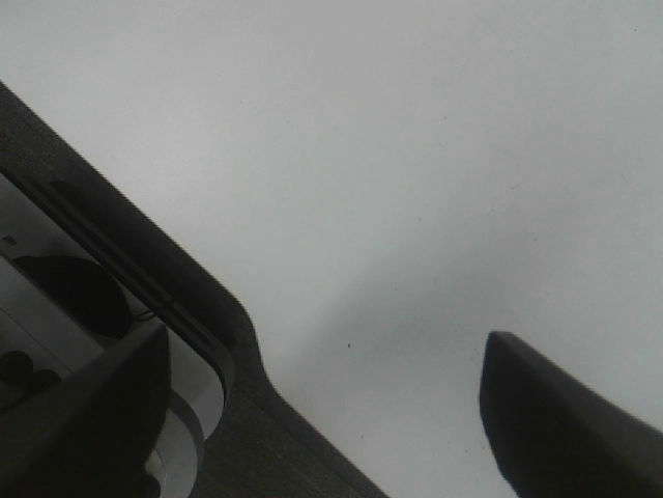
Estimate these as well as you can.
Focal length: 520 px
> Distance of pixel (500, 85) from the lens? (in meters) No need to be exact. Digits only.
0.31
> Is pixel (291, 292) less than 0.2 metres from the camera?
no
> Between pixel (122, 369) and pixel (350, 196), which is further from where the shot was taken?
pixel (350, 196)
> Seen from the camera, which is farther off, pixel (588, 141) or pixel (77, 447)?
pixel (588, 141)
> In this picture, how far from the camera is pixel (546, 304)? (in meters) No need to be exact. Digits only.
0.32
